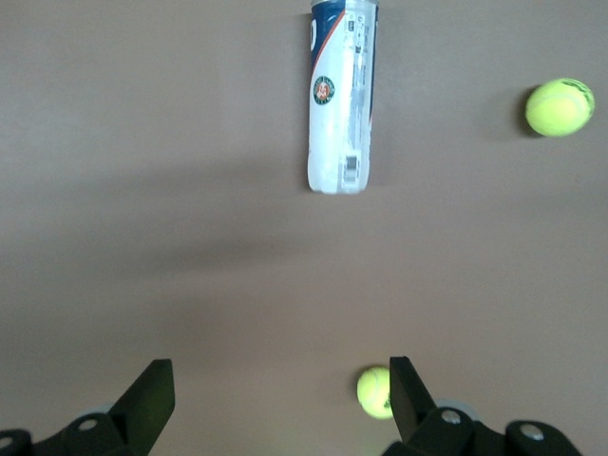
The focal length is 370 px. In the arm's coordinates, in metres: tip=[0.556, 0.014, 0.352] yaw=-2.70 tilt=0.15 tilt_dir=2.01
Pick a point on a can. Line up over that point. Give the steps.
Can: at (345, 24)
Spot straight below the gripper: (295, 204)
Error right in the picture ≈ 0.056 m
Error up in the picture ≈ 0.205 m
Picture right, in the arm's axes = (cos(yaw), sin(yaw)) = (cos(-2.70), sin(-2.70)) = (-0.904, -0.427)
Picture up, in the arm's axes = (-sin(yaw), cos(yaw)) = (0.427, -0.904)
Move = error right * picture right + error up * picture up = 0.056 * (-0.904, -0.427) + 0.205 * (0.427, -0.904) = (0.037, -0.209) m
New position = tip + move = (0.556, 0.014) + (0.037, -0.209) = (0.593, -0.195) m
Distance to move = sqrt(0.037^2 + (-0.209)^2) = 0.212 m
Lined up before moving (within 0.02 m)? 0.212 >= 0.02, so no
